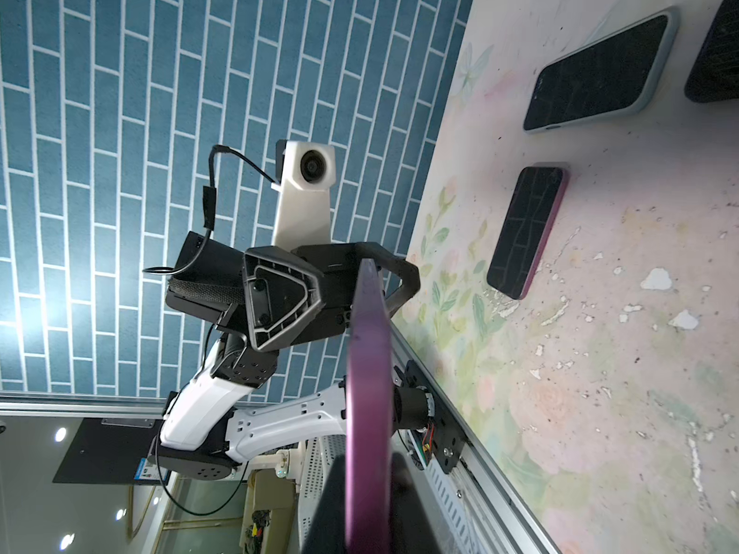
[request] How far is point column 280, row 431 from point column 428, row 169, in m?
[reply] About 0.591 m
[request] I'd like to know the distance between point column 146, row 76 and point column 541, row 394. (Unit: m)
[reply] About 0.755 m
[request] Where along the depth axis is point column 146, row 76, counting from the camera, in m?
[reply] About 0.555 m
[request] Check whether the distance from the camera to point column 500, row 14 exceeds 1 m.
[reply] No
[request] What's the camera's distance to point column 6, row 353, in m?
[reply] About 0.610 m
[request] What distance is point column 280, row 431 from the camera at, in m?
[reply] About 0.442 m
[request] Does the camera see point column 428, row 169 from a shorter distance than point column 541, row 394?
[reply] No
[request] distance from camera to point column 379, row 216, in m?
[reply] About 0.740 m
